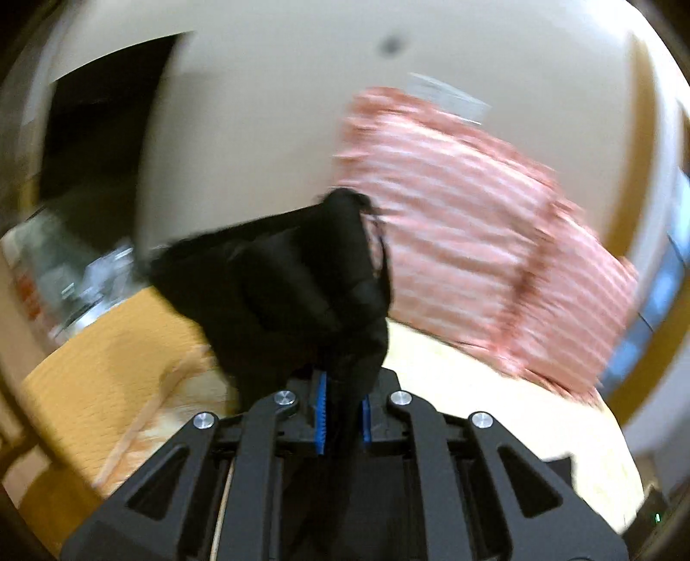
what's the gap in depth from the surface at (301, 391) to the surface at (349, 182) -> 448 mm
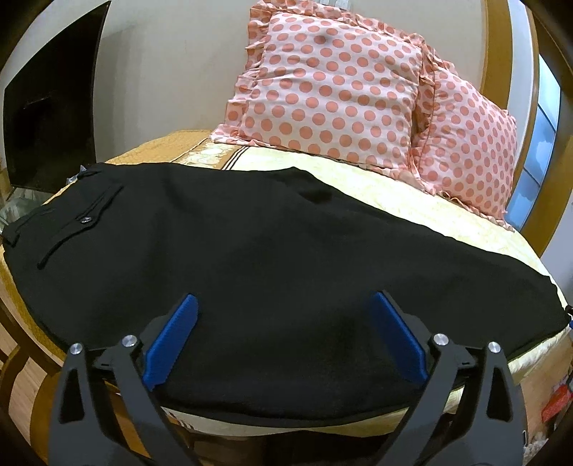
what's the gap in depth from the surface at (344, 308) to the surface at (180, 184) -> 64 mm
